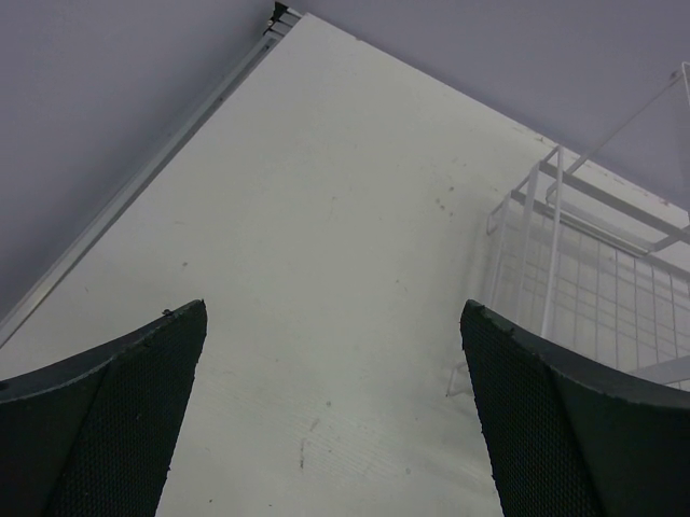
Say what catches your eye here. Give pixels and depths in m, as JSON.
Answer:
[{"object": "rack", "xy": [581, 270], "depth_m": 0.553}]

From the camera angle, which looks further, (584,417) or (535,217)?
(535,217)

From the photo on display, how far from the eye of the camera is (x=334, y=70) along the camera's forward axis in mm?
612

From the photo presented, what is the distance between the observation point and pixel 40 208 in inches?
15.06

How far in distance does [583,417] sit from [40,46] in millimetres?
404

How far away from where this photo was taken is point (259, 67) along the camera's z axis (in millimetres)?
575

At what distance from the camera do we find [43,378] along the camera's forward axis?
7.8cm

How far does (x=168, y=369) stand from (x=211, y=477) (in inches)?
10.86

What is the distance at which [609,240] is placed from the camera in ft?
1.761

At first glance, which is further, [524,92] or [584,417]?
[524,92]

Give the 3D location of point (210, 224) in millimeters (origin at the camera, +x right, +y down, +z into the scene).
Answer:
(-149, -39, 444)

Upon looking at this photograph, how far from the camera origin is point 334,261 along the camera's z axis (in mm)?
462

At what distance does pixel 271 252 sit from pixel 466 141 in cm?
34.7

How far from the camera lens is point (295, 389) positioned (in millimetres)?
387

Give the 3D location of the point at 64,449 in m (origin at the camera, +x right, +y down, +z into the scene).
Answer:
(-0.050, 0.033, 0.072)

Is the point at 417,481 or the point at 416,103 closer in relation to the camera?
the point at 417,481

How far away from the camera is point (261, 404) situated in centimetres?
37.4

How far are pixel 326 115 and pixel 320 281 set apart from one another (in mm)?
248
